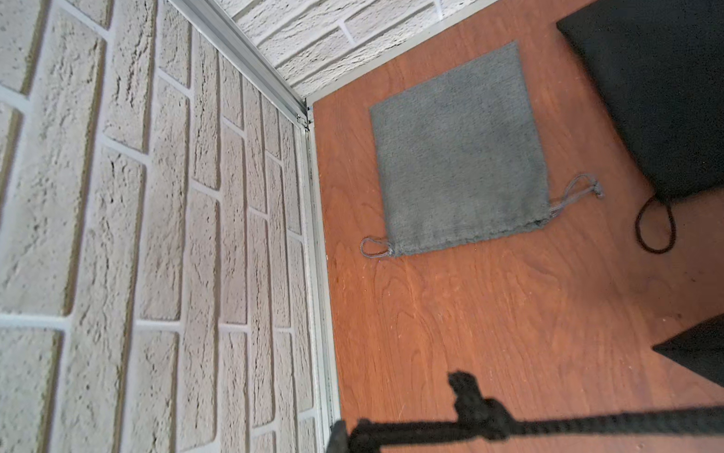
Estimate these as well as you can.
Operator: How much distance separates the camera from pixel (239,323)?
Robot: Roughly 0.361 meters.
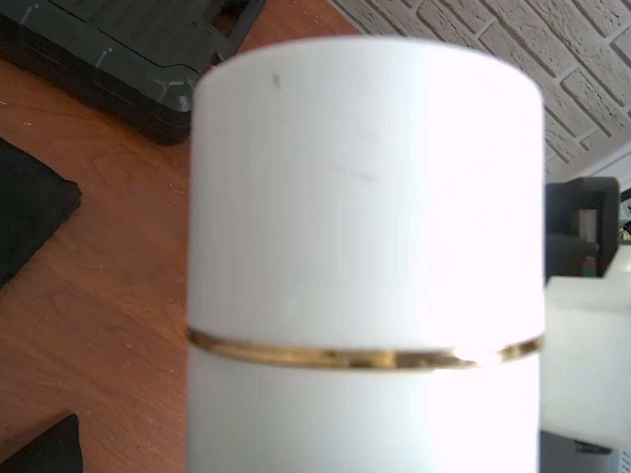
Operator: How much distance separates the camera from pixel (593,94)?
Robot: Roughly 0.663 meters.
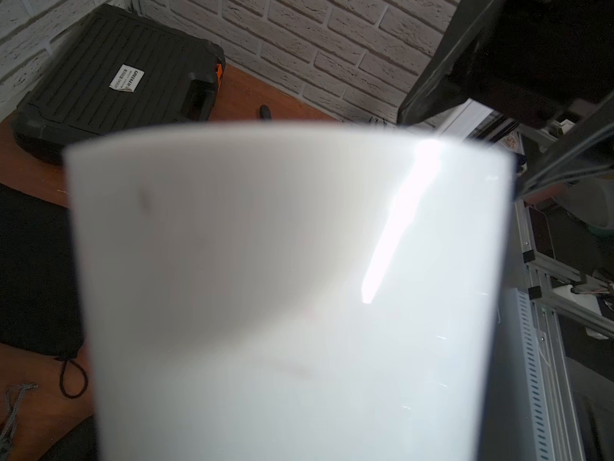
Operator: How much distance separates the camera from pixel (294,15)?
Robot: Roughly 0.622 meters.
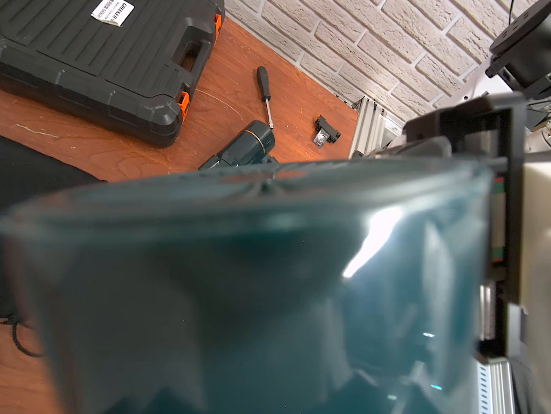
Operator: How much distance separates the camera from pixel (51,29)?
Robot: Roughly 0.402 meters.
